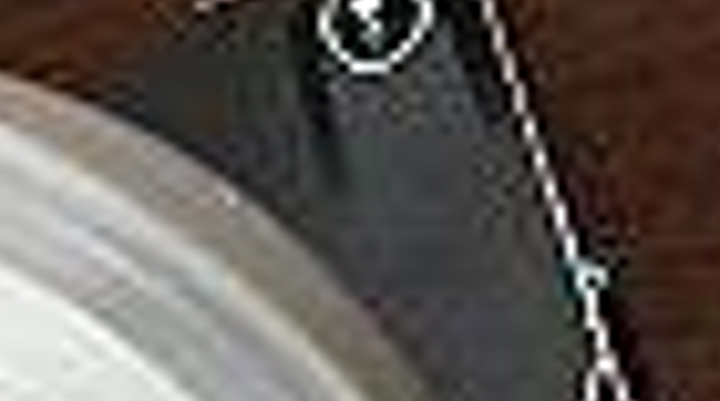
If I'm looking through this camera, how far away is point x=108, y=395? It's roughly 14.5 centimeters from the lens.
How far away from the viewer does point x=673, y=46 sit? Point x=673, y=46 sits about 72.6 centimeters away.
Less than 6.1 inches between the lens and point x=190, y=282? yep
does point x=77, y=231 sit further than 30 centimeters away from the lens nope
